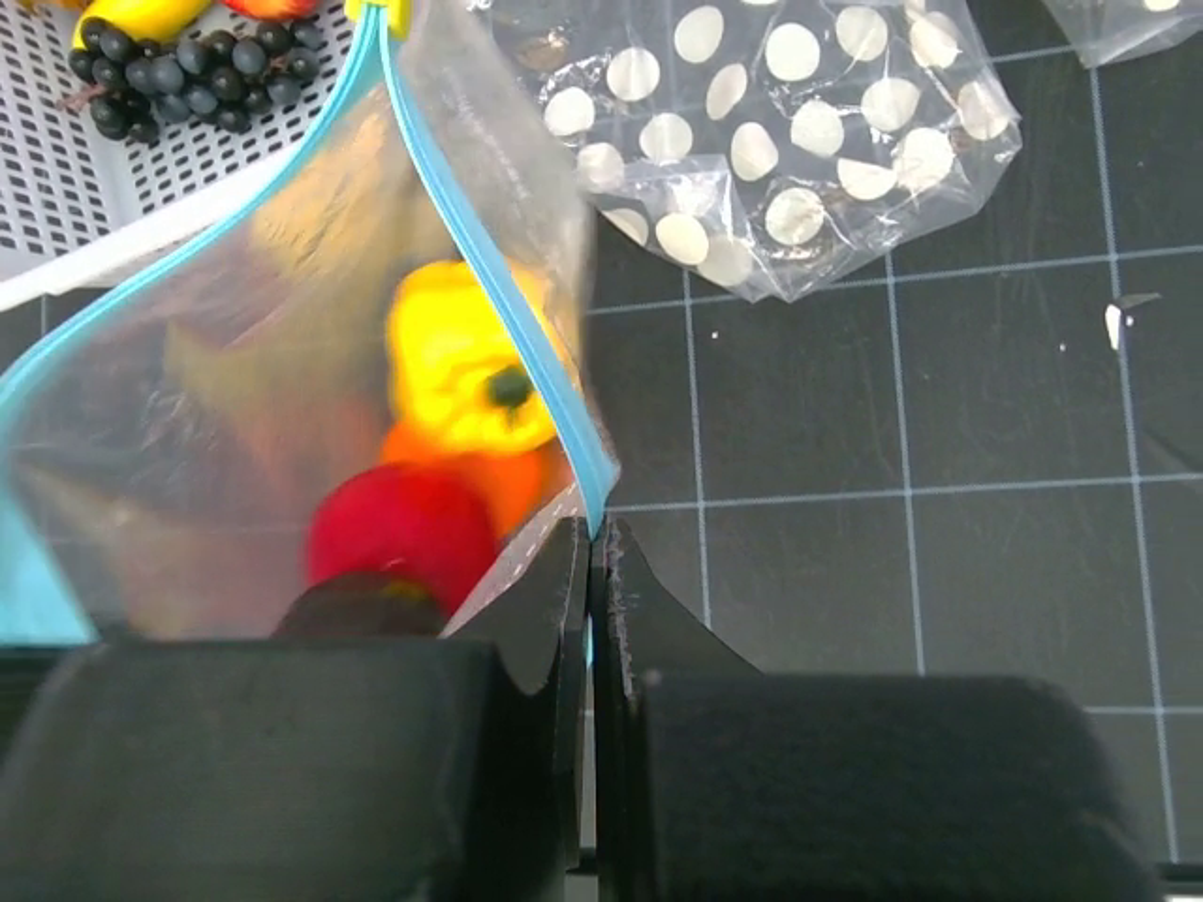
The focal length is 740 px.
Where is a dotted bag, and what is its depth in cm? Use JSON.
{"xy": [765, 141], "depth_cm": 38.2}
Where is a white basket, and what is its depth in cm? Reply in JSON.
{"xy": [94, 207], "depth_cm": 44.6}
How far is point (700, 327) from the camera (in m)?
0.396
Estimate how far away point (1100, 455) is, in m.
0.354
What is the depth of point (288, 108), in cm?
44.6
